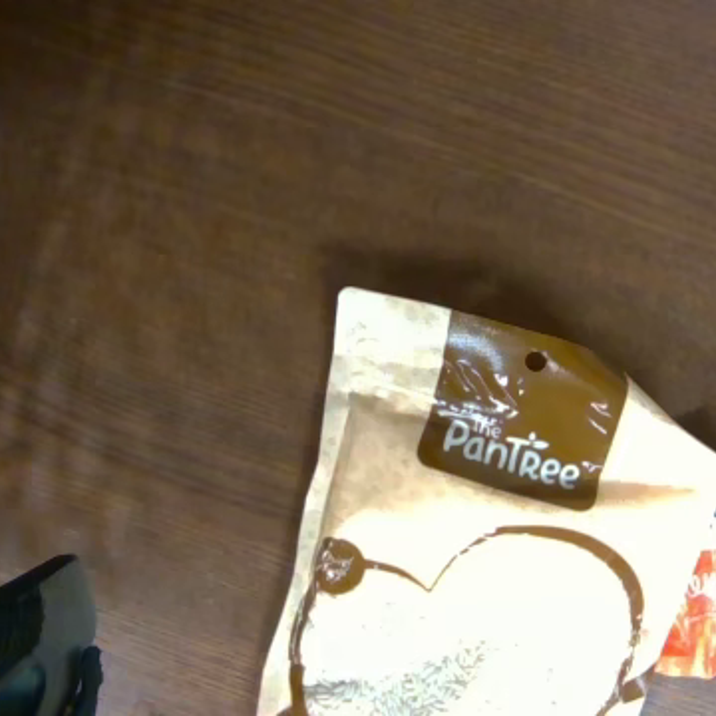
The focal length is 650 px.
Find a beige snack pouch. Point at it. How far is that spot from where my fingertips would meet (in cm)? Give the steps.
Where the fingertips would meet: pixel (409, 588), depth ≈ 9.5 cm
Beige snack pouch: pixel (514, 490), depth ≈ 24.6 cm
Ahead = object depth - fingertip depth = 24.6 - 9.5 = 15.1 cm
Right of the fingertips ≈ 3.8 cm
Down from the fingertips ≈ 1.6 cm
Total distance = √(ahead² + right² + down²) = √(15.1² + 3.8² + 1.6²) = 15.7 cm
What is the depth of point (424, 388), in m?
0.257
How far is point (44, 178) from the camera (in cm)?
27.9
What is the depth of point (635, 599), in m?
0.243
